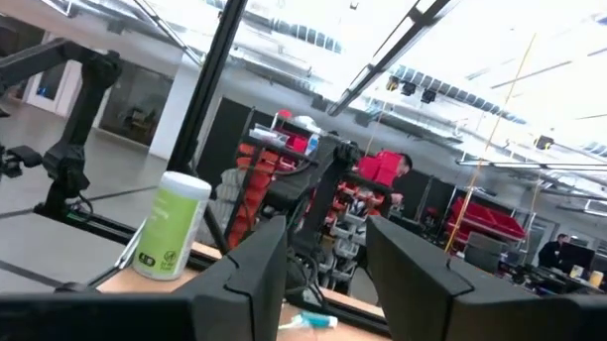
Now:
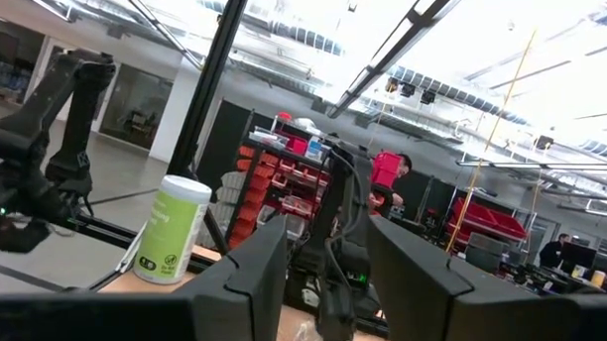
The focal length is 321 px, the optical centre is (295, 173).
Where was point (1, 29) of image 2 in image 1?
[1, 24]
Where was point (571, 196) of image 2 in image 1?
[570, 197]
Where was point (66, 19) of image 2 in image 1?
[67, 14]
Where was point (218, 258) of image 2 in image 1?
[218, 255]
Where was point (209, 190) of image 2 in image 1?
[209, 187]
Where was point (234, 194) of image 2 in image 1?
[234, 192]
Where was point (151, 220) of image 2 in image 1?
[150, 217]
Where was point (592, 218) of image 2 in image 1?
[591, 219]
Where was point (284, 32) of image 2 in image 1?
[285, 29]
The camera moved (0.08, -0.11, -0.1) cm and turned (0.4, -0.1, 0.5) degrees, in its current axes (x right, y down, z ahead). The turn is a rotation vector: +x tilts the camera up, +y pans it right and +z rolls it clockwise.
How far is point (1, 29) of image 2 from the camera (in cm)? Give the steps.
Same point in image 1: (1, 24)
Lens distortion: small
Without the rotation = (1, 24) rotated by (-0.4, 0.1, -0.5) degrees = (2, 30)
Shift in x = 2 - 1 = 1 px, too small to triangulate
Estimated depth ≈ 483.5 cm
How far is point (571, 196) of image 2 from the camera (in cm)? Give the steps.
Same point in image 1: (570, 197)
Lens distortion: small
Without the rotation = (570, 197) rotated by (-0.4, 0.1, -0.5) degrees = (571, 197)
Shift in y = 197 - 196 = 1 px, too small to triangulate
Estimated depth ≈ 495.2 cm
